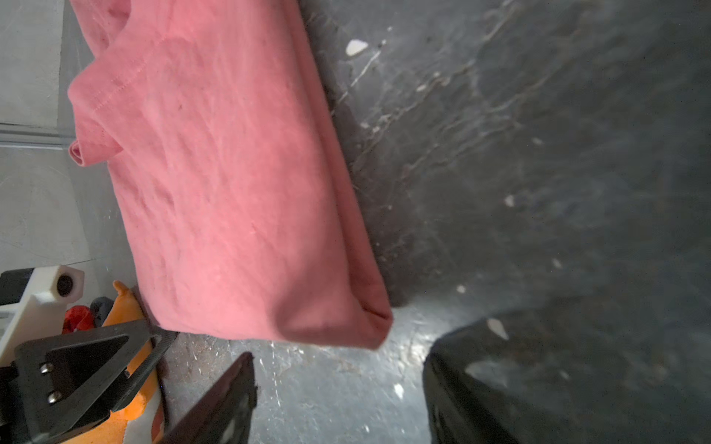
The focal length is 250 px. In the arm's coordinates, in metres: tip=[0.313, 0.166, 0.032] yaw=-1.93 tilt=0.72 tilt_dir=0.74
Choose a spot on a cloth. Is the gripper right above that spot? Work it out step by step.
Cloth: at (203, 117)
Going straight down, the gripper lands at: (367, 335)
Gap right in the picture ≈ -0.075 m
Gap up in the picture ≈ 0.092 m
Picture right, in the arm's axes = (cos(yaw), sin(yaw)) = (cos(-1.93), sin(-1.93)) = (-0.352, -0.936)
Picture up, in the arm's axes = (-sin(yaw), cos(yaw)) = (0.936, -0.352)
Move = gap right × picture right + gap up × picture up = -0.075 × (-0.352, -0.936) + 0.092 × (0.936, -0.352) = (0.113, 0.038) m
Goal = tip + move = (0.313, 0.166) + (0.113, 0.038) = (0.426, 0.204) m
Distance to move = √(0.113² + 0.038²) = 0.119 m
Lined up (within 0.02 m)? 0.119 ≥ 0.02, so no
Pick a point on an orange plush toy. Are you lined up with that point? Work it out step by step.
Orange plush toy: at (134, 424)
Going straight down, the gripper lands at: (367, 335)
Gap right in the picture ≈ -0.288 m
Gap up in the picture ≈ -0.197 m
Picture right, in the arm's axes = (cos(yaw), sin(yaw)) = (cos(-1.93), sin(-1.93)) = (-0.352, -0.936)
Picture up, in the arm's axes = (-sin(yaw), cos(yaw)) = (0.936, -0.352)
Move = gap right × picture right + gap up × picture up = -0.288 × (-0.352, -0.936) + (-0.197) × (0.936, -0.352) = (-0.083, 0.339) m
Goal = tip + move = (0.313, 0.166) + (-0.083, 0.339) = (0.230, 0.505) m
Distance to move = √((-0.083)² + 0.339²) = 0.349 m
Lined up (within 0.02 m)? 0.349 ≥ 0.02, so no
